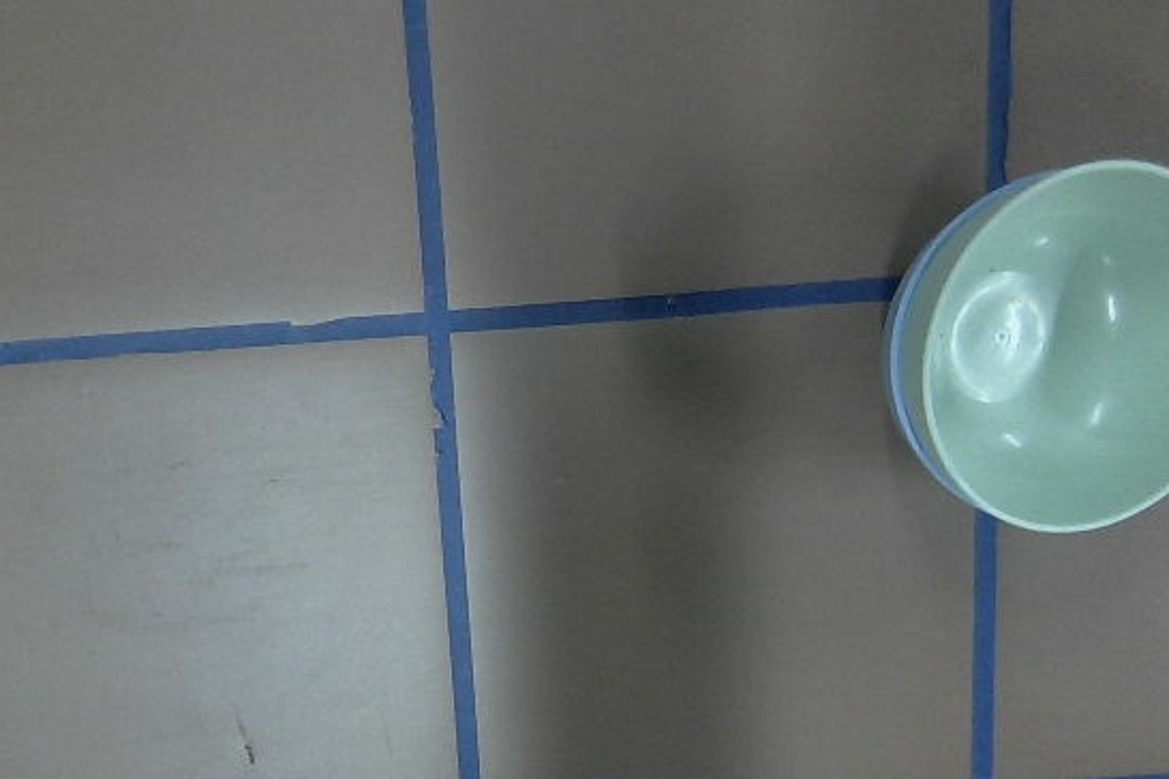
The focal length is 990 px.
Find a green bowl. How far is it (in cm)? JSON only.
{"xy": [1060, 341], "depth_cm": 42.6}
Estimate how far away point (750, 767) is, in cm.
46.8
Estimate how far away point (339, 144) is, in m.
0.421
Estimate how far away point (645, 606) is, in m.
0.455
